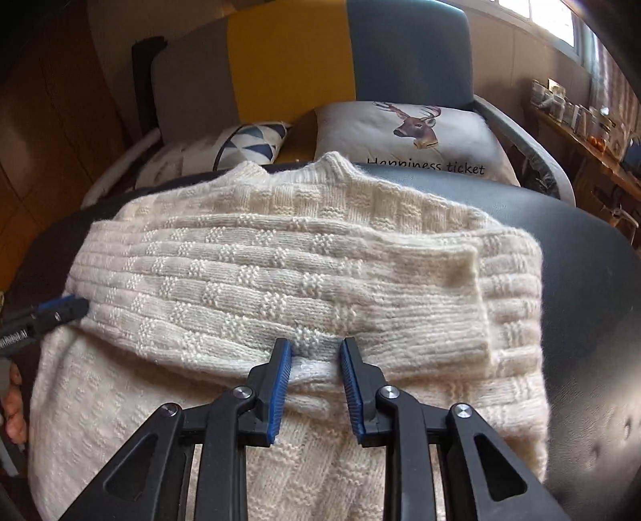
Prompt: Pick the nearer of the surface at (295, 285) and the surface at (294, 88).
(A) the surface at (295, 285) (B) the surface at (294, 88)
Response: A

Prompt: Pick the nearer of the surface at (484, 314) and the surface at (405, 395).
(A) the surface at (484, 314) (B) the surface at (405, 395)
Response: B

Prompt: Pick the nearer of the surface at (250, 221) and the surface at (473, 177).
(A) the surface at (473, 177) (B) the surface at (250, 221)
Response: B

Prompt: If you measured straight from the surface at (473, 177) to the surface at (157, 125) with a ruler, what would you get?
(A) 1.06 m (B) 2.60 m (C) 1.66 m
Response: A

